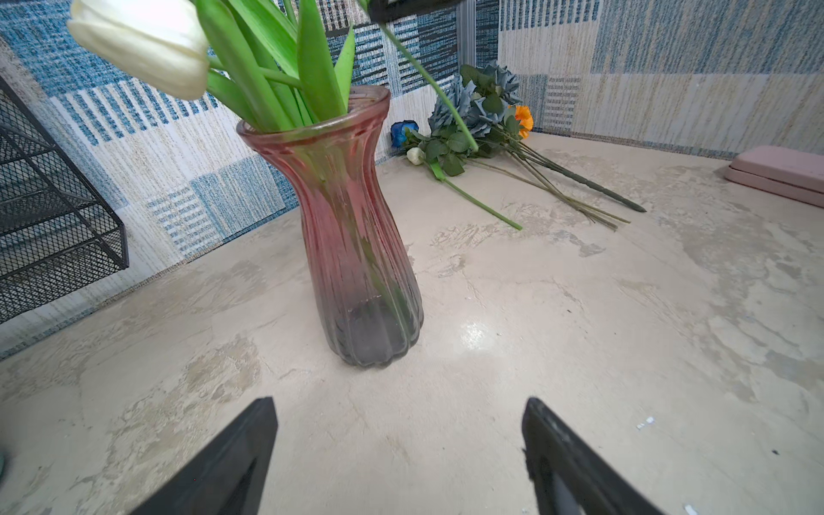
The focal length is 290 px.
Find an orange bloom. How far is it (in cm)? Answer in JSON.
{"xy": [522, 111], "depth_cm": 60.1}
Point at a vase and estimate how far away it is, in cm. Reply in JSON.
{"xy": [367, 294], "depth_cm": 23.7}
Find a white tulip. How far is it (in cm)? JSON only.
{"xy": [147, 36], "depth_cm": 9.6}
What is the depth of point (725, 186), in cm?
39.8
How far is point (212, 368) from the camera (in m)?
0.315
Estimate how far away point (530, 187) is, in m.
0.481
